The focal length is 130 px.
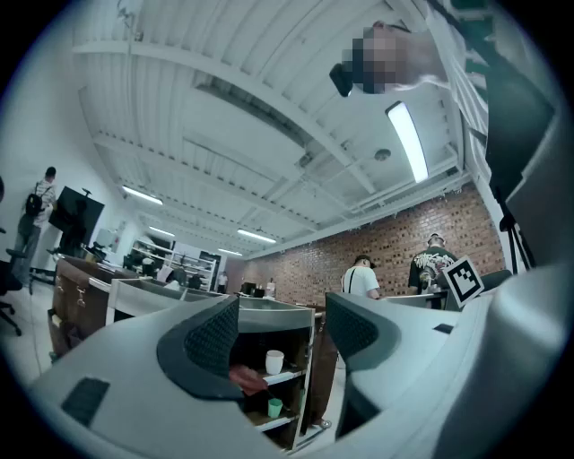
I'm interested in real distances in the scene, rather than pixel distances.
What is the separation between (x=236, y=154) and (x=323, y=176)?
4.771ft

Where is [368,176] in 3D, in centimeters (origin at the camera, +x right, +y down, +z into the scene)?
(142.5, -90.6, 206.3)

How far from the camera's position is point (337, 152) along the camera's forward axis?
5.288ft

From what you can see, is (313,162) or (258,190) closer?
(313,162)

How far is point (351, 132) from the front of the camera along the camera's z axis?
1.458m

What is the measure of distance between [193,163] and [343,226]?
11.566 ft

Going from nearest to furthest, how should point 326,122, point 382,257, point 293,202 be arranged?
point 326,122
point 382,257
point 293,202

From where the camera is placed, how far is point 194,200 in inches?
130.01

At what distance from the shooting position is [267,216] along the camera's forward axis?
369.6cm

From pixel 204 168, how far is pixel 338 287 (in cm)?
367.5

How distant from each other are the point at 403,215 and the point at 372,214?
62.1cm

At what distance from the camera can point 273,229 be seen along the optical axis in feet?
14.810

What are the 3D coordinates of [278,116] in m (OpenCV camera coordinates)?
(-0.096, -1.373, 1.391)

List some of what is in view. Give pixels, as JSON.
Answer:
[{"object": "white cup", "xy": [274, 360]}]

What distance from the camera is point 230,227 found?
4.290m

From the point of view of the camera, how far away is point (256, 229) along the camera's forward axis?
4.579 meters

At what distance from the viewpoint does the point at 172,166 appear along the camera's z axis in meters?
1.983

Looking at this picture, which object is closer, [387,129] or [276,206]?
[387,129]
